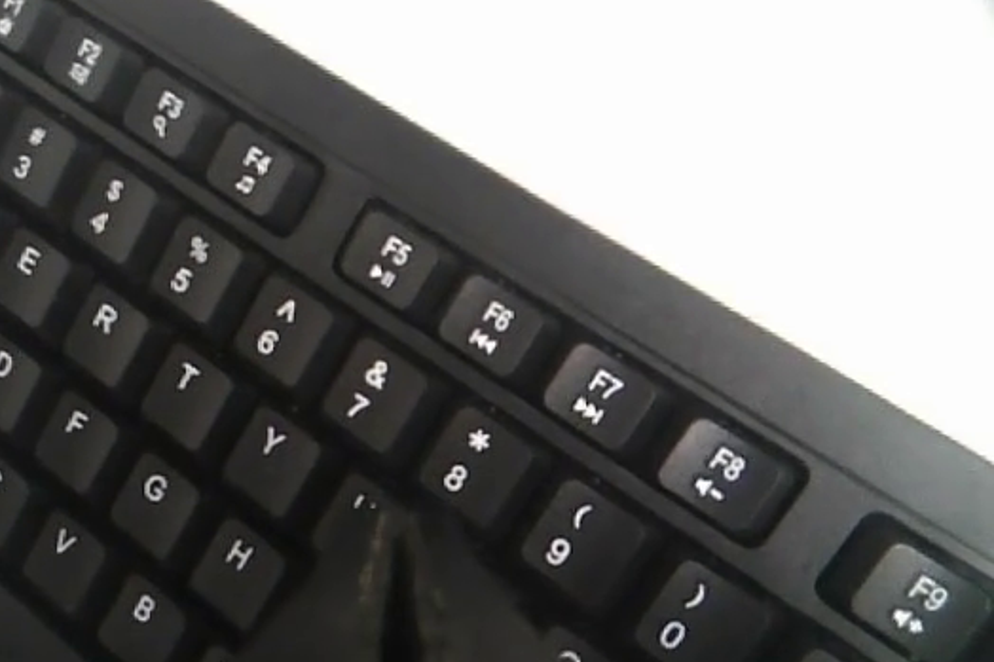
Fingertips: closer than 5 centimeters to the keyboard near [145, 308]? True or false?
False
